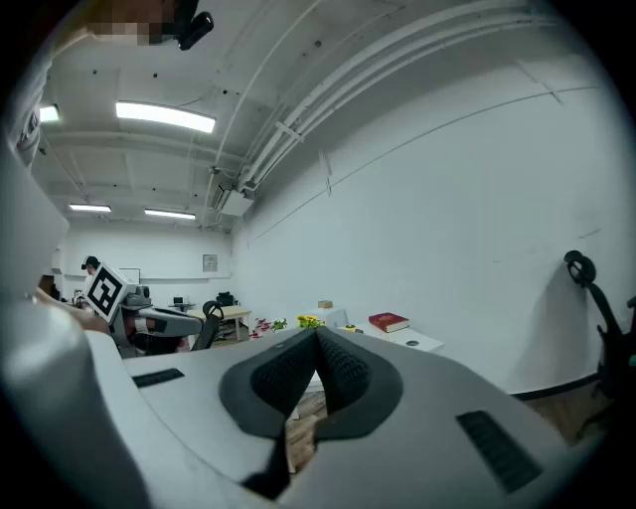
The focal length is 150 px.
Say the depth of the point at column 183, row 217. In m, please. Reply in plain English.
Measured from the camera, the point at column 183, row 217 is 3.04 meters away.
Is the point at column 335, row 321 nearer to the camera than the point at column 435, row 228, or the other way round? Reply in plain English.
Checking the point at column 435, row 228 against the point at column 335, row 321, the one with less depth is the point at column 435, row 228.
Compute the depth of the point at column 374, row 221 in camera coordinates. In m, please. Reply in plain English.
The point at column 374, row 221 lies at roughly 1.27 meters from the camera.
What's the distance to the point at column 266, row 179 from the camera position in m? Reply in plain English.
From where the picture was taken, the point at column 266, row 179 is about 3.00 meters away.
In this image, is the point at column 349, row 265 over 2 meters away from the camera?
Nope.
Looking at this photo, what's the depth of the point at column 321, row 141 in m? Reply in plain English.
In this image, the depth of the point at column 321, row 141 is roughly 1.80 meters.
